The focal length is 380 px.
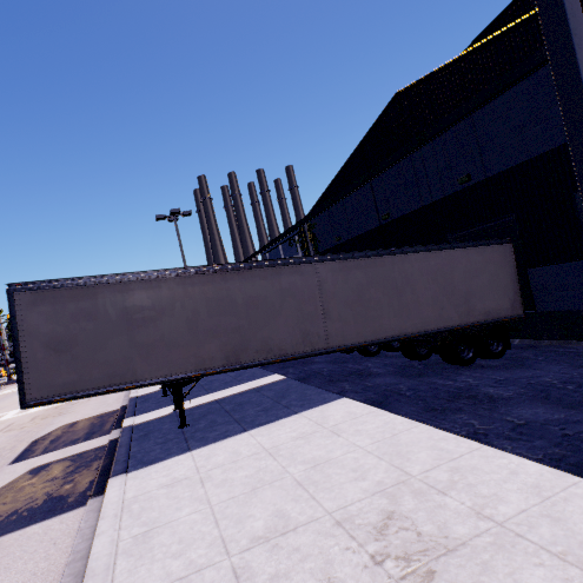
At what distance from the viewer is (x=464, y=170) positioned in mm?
15110

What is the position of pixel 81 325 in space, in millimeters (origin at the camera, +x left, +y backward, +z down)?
(4979, -8537, 819)

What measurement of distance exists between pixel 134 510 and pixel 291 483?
2435mm

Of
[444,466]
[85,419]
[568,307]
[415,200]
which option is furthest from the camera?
[415,200]

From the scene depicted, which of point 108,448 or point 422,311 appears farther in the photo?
point 422,311

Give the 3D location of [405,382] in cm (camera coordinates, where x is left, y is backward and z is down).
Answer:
(-344, -1177, 280)

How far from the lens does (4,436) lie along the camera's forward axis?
1412cm

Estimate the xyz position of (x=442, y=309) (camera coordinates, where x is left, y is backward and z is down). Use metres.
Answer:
(-4.76, -12.44, 0.59)

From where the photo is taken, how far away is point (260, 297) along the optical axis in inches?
403

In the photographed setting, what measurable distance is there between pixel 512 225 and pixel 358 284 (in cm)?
673

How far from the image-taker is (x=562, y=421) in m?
7.22

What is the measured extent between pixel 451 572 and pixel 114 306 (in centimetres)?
819

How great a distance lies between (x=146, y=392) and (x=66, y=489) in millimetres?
8212

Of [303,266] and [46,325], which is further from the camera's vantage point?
[303,266]

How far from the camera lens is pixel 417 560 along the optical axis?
3530 millimetres

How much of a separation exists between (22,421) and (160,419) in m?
11.0

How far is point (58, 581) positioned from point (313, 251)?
2472cm

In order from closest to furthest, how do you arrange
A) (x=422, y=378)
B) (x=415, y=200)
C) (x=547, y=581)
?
(x=547, y=581) < (x=422, y=378) < (x=415, y=200)

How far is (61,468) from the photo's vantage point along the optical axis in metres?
8.89

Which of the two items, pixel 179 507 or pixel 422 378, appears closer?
pixel 179 507

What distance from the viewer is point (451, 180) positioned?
1575cm

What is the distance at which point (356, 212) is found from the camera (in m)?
22.1

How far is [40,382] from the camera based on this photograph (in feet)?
26.6
